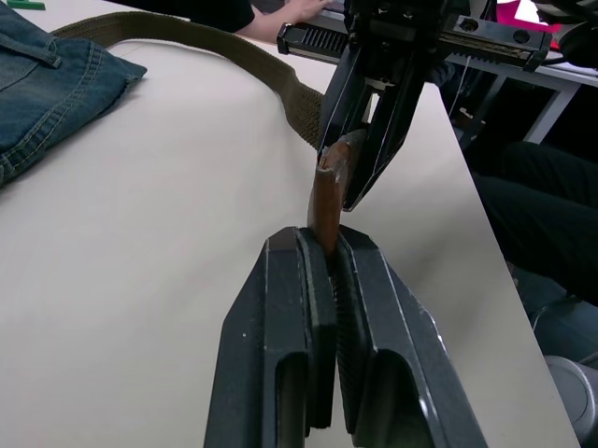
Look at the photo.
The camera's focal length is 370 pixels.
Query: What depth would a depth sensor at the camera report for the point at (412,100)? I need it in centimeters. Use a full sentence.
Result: The depth of the point at (412,100) is 15.7 cm.
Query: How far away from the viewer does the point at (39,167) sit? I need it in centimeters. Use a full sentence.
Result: In camera coordinates, the point at (39,167) has a depth of 23.4 cm.
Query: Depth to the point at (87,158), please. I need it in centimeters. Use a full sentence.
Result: The distance between the lens and the point at (87,158) is 25.0 cm.
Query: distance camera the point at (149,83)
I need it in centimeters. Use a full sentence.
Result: The picture puts the point at (149,83) at a depth of 35.8 cm.
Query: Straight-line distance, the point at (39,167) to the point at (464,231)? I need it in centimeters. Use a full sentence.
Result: The vector from the point at (39,167) to the point at (464,231) has a length of 29.5 cm.
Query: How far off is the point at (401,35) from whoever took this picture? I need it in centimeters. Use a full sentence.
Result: The z-distance from the camera to the point at (401,35) is 15.6 cm.
